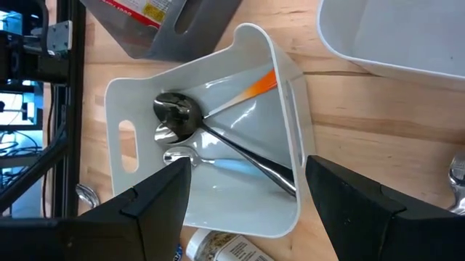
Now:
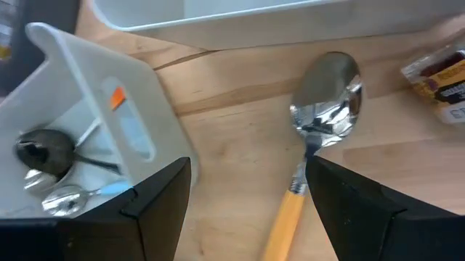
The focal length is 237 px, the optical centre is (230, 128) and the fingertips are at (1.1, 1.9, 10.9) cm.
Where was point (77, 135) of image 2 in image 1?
[207, 107]
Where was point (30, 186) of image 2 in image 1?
[159, 138]
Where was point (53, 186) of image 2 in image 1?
[176, 144]
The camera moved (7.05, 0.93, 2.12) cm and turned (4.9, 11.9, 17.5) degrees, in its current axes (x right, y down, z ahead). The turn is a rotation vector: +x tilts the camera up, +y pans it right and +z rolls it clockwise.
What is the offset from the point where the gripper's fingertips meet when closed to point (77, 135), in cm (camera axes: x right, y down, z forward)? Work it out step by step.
Same point in image 1: (207, 107)
Lens distortion: small
Without the rotation = (207, 107) rotated by (-4.9, -11.9, -17.5) degrees = (154, 143)
Shift in x = 154 − 77 = 77 px
Pixels from centre = 154 − 230 = -76 px
Depth = (focal length × move right − pixels from centre × move ahead) ÷ shift = (237 × 7.05 − (-76) × 2.12) ÷ 77 = (1670.85 − (-161.12)) ÷ 77 = 1831.97 ÷ 77 = 23.8 cm
Right of the camera ≈ -15.6 cm
Down from the camera ≈ 0.7 cm
Offset = (right, down, depth) − fingertips = (-15.6, 0.7, 23.8) − (1.1, 1.9, 10.9) = (-16.7, -1.2, 12.9) cm
Would closing now pinch that exact spot? no
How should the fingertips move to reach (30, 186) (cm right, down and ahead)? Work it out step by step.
Same point in image 1: (159, 138)
Lens distortion: small
Without the rotation = (159, 138) rotated by (-4.9, -11.9, -17.5) degrees = (111, 191)
Shift in x = 111 − 30 = 81 px
Pixels from centre = 111 − 230 = -119 px
Depth = (focal length × move right − pixels from centre × move ahead) ÷ shift = (237 × 7.05 − (-119) × 2.12) ÷ 81 = (1670.85 − (-252.28)) ÷ 81 = 1923.13 ÷ 81 = 23.7 cm
Right of the camera ≈ -20.3 cm
Down from the camera ≈ 5.9 cm
Offset = (right, down, depth) − fingertips = (-20.3, 5.9, 23.7) − (1.1, 1.9, 10.9) = (-21.4, 4.0, 12.8) cm
Would closing now pinch that exact spot? no
